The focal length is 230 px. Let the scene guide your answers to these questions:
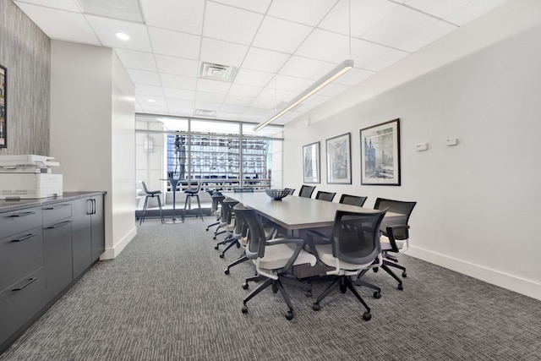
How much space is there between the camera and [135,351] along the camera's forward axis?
150cm

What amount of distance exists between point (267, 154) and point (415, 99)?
5000 mm

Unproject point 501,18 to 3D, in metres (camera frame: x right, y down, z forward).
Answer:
(2.41, -1.70, 2.40)

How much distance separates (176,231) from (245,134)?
3.73 metres

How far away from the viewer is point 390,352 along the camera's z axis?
149cm

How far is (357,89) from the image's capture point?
4371mm

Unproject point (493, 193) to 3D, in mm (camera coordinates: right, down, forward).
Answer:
(2400, 137, 2477)

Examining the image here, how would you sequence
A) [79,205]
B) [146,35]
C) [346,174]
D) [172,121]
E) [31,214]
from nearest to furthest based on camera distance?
[31,214] < [79,205] < [146,35] < [346,174] < [172,121]

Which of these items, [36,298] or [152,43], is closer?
[36,298]

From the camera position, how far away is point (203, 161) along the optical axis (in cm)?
702

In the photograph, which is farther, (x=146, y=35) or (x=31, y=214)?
(x=146, y=35)

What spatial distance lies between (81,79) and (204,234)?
3134 mm

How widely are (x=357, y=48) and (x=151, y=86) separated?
381 centimetres

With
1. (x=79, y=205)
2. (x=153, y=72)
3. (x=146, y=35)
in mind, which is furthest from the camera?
(x=153, y=72)

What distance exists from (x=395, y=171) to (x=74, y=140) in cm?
461

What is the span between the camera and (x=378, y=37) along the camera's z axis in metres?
2.95

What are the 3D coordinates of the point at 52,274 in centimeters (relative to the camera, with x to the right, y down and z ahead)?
(-186, 80, 196)

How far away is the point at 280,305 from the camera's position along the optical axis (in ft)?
6.72

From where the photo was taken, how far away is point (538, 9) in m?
2.14

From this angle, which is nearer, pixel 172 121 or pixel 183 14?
pixel 183 14

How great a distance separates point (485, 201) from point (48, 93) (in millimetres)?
5437

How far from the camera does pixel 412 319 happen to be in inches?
71.7

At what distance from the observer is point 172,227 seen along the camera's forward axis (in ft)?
17.1
